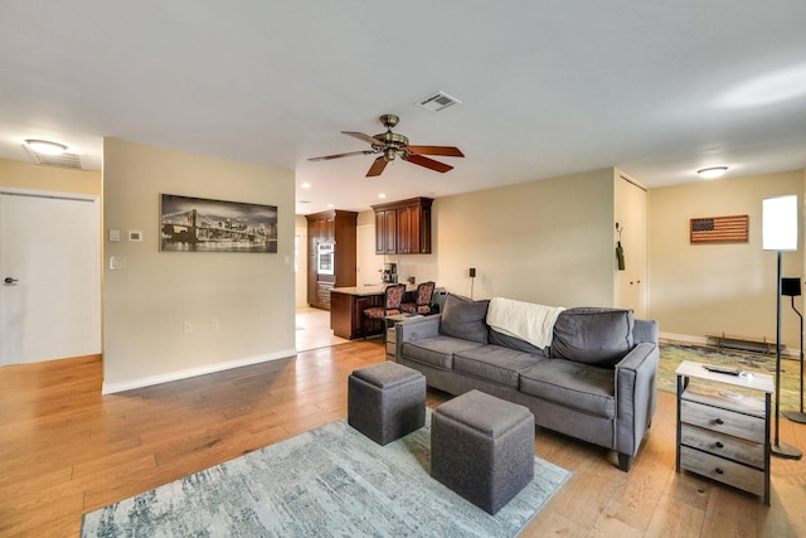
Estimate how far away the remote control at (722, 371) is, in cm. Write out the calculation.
Edges: (703, 367), (741, 373)
Real span parallel to the image plane ≈ 24.0 cm
Span in the image = sqrt((741 - 703)^2 + (373 - 367)^2) = 38 px
Focal length ≈ 340 px
Distance = focal length * real span / span in the image = 340 * 24.0 / 38 = 214.7 cm
